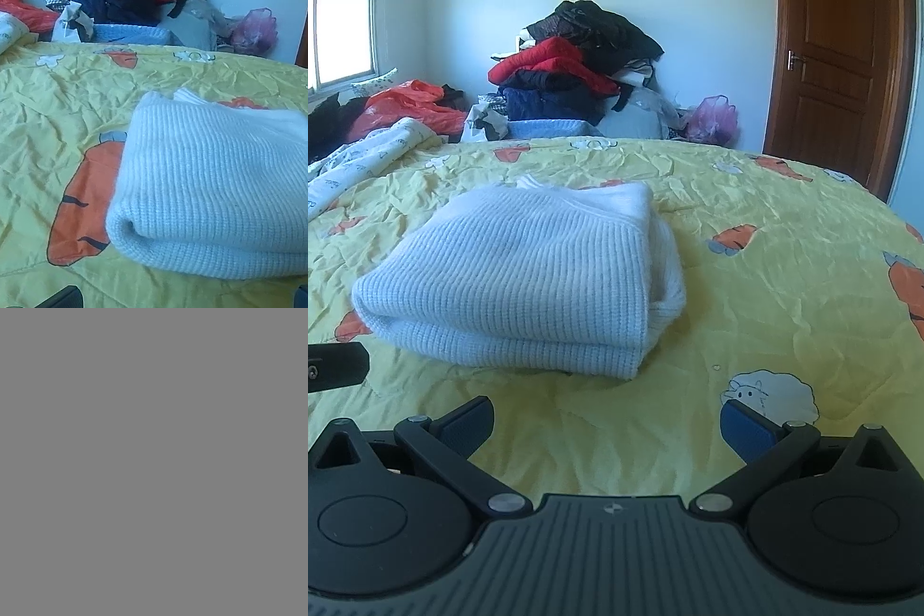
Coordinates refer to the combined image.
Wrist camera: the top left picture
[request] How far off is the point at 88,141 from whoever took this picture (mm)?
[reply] 381 millimeters
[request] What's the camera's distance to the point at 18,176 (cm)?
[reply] 32.0 centimeters
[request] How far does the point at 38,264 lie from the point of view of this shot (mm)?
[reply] 234 millimeters
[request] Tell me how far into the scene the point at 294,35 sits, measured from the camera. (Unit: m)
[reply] 2.148 meters
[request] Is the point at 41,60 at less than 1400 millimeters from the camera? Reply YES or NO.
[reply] YES
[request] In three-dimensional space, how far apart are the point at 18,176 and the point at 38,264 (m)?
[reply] 0.118 meters
